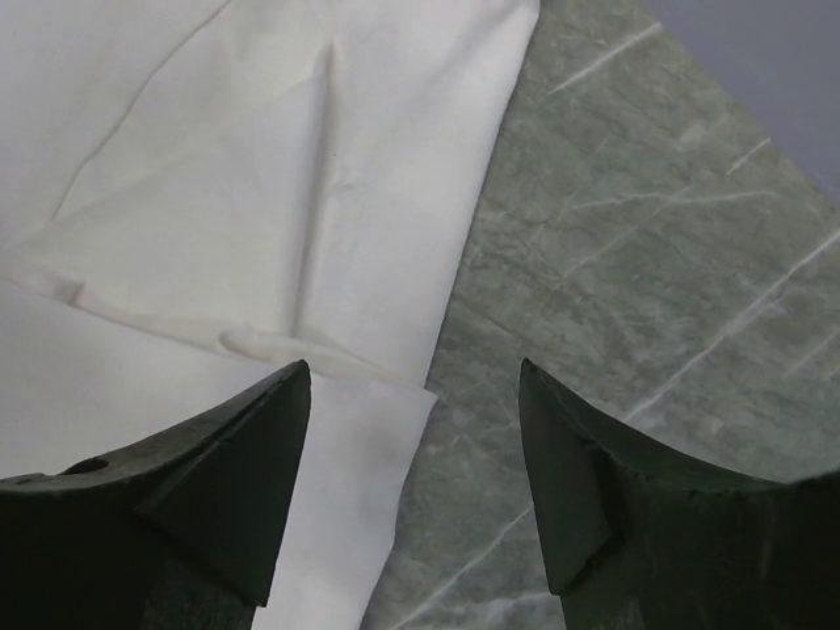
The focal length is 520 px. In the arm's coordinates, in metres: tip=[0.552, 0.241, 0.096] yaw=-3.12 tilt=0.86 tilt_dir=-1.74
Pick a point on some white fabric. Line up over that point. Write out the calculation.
White fabric: pixel (240, 180)
Going straight down, the gripper lands at: (382, 348)
Error right in the image ≈ -0.057 m
Error up in the image ≈ 0.070 m
Image right, in the arm's axes = (cos(yaw), sin(yaw)) = (cos(-3.12), sin(-3.12)) = (-1.000, -0.022)
Image up, in the arm's axes = (-sin(yaw), cos(yaw)) = (0.022, -1.000)
Move = error right * image right + error up * image up = -0.057 * (-1.000, -0.022) + 0.070 * (0.022, -1.000) = (0.059, -0.069) m
Goal = tip + move = (0.552, 0.241) + (0.059, -0.069) = (0.611, 0.172) m
Length of the move = sqrt(0.059^2 + (-0.069)^2) = 0.091 m
Lined up before moving (within 0.02 m)? 0.091 >= 0.02, so no
